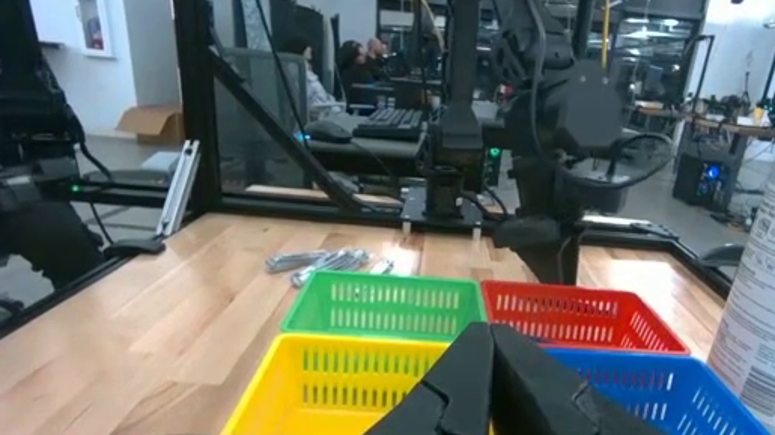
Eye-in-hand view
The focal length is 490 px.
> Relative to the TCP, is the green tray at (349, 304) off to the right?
No
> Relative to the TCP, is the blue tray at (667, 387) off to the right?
Yes
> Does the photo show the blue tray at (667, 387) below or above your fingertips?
Below
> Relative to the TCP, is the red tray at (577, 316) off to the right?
Yes
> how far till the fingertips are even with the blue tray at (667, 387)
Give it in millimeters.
~207 millimeters
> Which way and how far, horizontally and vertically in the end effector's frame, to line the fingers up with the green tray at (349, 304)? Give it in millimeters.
104 millimeters to the left, then 142 millimeters down
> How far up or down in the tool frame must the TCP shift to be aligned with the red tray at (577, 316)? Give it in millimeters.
160 millimeters down
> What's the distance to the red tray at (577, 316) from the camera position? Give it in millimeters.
~464 millimeters
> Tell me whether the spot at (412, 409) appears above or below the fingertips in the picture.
Below
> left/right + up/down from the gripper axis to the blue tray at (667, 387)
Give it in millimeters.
150 millimeters to the right, then 160 millimeters down
